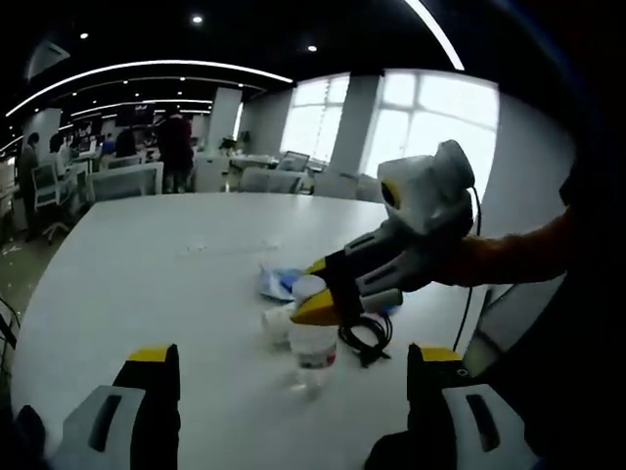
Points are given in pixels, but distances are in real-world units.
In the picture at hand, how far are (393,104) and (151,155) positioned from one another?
370.4 cm

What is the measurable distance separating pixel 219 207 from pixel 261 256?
1.308 feet

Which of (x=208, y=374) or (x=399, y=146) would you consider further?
(x=399, y=146)

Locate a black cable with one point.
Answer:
(367, 337)

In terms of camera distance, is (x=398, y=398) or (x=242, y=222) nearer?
(x=398, y=398)

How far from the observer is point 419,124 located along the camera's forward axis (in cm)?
203.3

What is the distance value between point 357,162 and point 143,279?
10.464 ft

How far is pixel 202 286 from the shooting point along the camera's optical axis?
1.320 feet

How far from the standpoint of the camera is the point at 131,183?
29.69 inches

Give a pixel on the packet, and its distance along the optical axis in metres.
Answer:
[276, 281], 0.438 metres

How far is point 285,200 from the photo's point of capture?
3.360 ft

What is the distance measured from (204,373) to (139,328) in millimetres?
153

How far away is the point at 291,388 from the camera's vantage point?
0.255m

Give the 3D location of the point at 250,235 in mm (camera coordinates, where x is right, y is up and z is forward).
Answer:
(-162, 41, 639)

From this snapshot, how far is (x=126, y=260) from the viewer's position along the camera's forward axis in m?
0.397

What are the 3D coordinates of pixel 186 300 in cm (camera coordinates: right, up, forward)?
(-23.0, -10.1, 35.7)

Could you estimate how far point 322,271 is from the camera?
0.204 metres

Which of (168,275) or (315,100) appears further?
(315,100)

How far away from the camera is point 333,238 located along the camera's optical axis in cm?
72.8
